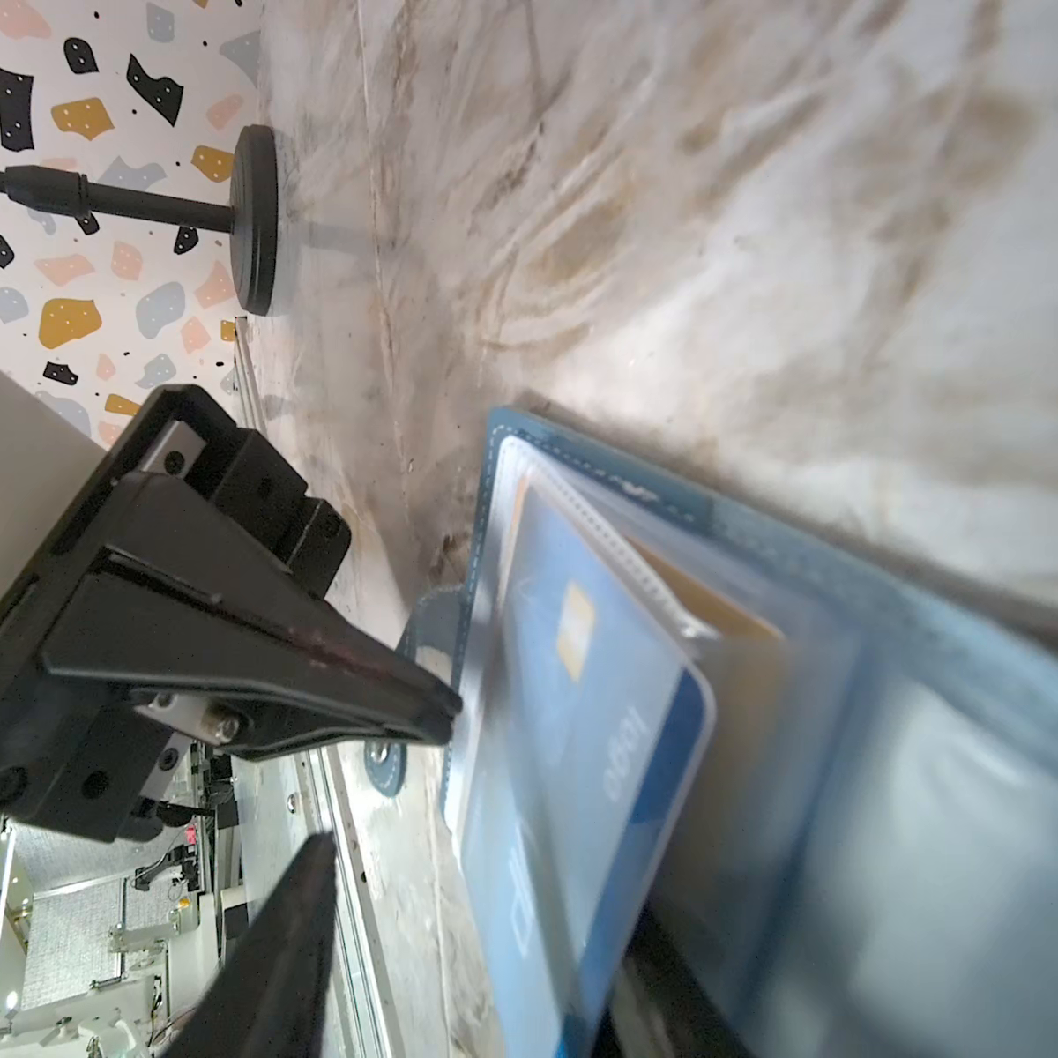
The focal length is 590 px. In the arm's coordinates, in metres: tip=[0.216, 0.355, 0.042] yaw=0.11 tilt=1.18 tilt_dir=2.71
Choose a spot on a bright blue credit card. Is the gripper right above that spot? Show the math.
Bright blue credit card: pixel (598, 699)
Going straight down, the gripper lands at: (497, 853)
Gap right in the image: about 0.027 m
Gap up in the image: about 0.029 m
Image right, in the arm's axes = (cos(yaw), sin(yaw)) = (cos(0.11), sin(0.11)) = (0.994, 0.110)
Image up, in the arm's axes = (-sin(yaw), cos(yaw)) = (-0.110, 0.994)
Move = gap right * image right + gap up * image up = 0.027 * (0.994, 0.110) + 0.029 * (-0.110, 0.994) = (0.024, 0.032) m
Goal = tip + move = (0.216, 0.355) + (0.024, 0.032) = (0.240, 0.387) m
Length of the move = sqrt(0.024^2 + 0.032^2) = 0.040 m
Lined up (within 0.02 m)? 0.040 >= 0.02, so no
